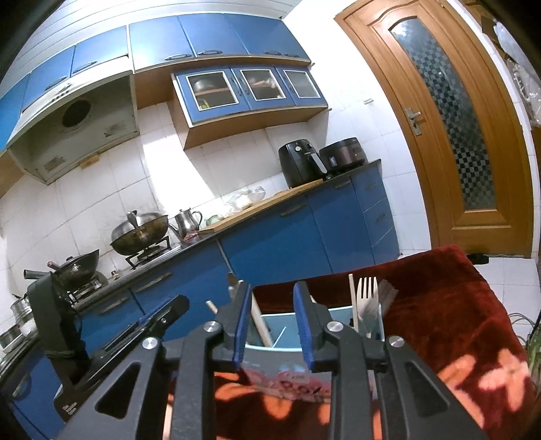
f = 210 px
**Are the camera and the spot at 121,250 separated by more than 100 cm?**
No

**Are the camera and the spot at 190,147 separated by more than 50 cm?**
Yes

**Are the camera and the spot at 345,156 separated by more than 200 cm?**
No

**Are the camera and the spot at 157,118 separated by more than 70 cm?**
Yes

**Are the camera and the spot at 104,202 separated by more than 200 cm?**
No

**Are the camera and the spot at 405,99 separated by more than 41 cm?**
Yes

